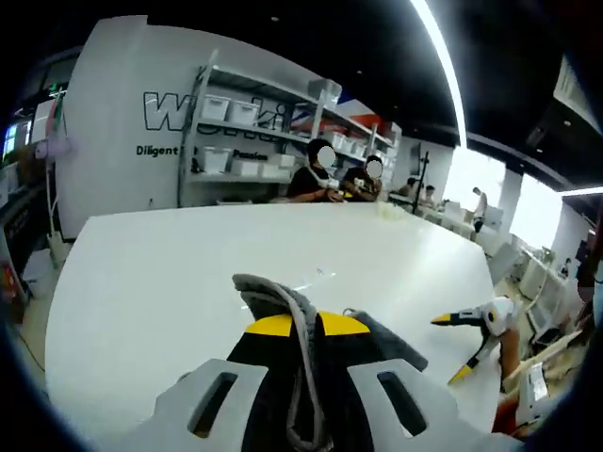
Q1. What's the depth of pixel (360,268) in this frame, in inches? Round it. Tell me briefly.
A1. Pixel (360,268) sits 23 in from the camera.

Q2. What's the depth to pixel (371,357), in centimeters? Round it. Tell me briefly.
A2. The depth of pixel (371,357) is 7 cm.

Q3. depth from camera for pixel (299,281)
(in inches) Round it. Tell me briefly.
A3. In this image, the depth of pixel (299,281) is roughly 19 in.

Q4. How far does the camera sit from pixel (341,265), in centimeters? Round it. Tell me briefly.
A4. Along the camera's viewing axis, pixel (341,265) is 60 cm out.

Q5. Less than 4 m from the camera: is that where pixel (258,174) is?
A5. Yes.

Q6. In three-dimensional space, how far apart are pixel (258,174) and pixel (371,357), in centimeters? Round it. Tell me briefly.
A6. Between pixel (258,174) and pixel (371,357), the distance is 235 cm.

